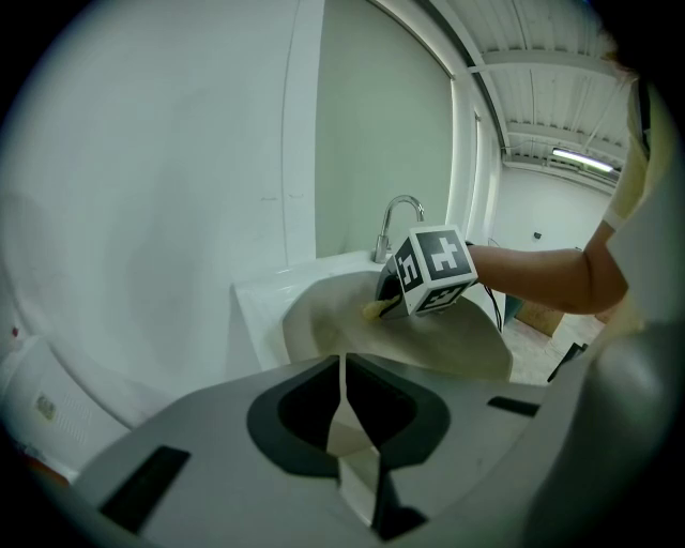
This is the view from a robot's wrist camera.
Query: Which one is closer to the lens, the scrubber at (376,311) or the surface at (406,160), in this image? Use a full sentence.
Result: From the camera's viewpoint, the closer of the scrubber at (376,311) and the surface at (406,160) is the scrubber at (376,311).
